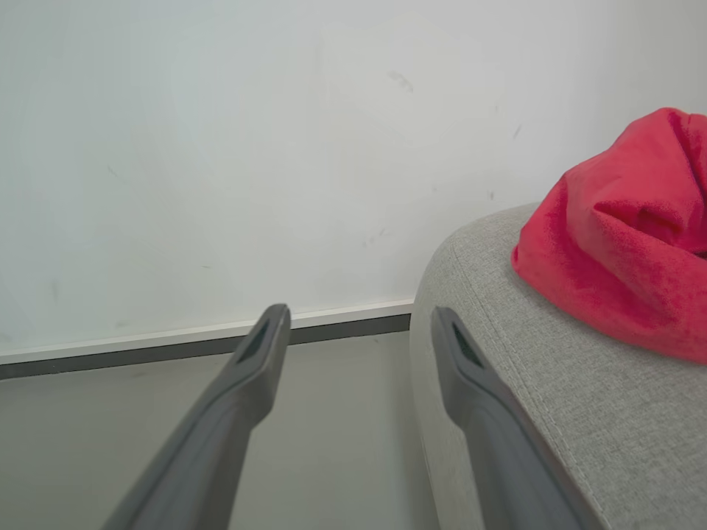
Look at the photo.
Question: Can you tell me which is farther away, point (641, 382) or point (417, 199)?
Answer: Point (417, 199).

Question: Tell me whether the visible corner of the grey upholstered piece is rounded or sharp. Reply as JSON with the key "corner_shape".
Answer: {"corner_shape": "rounded"}

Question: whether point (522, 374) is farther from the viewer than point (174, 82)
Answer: No.

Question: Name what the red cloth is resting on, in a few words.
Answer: a grey upholstered surface

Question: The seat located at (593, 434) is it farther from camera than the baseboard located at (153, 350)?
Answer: No.

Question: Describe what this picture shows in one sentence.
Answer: Two grey gripper fingers reach into view in front of a scuffed white wall and a grey floor, with a crumpled red cloth on a grey upholstered piece at the right.

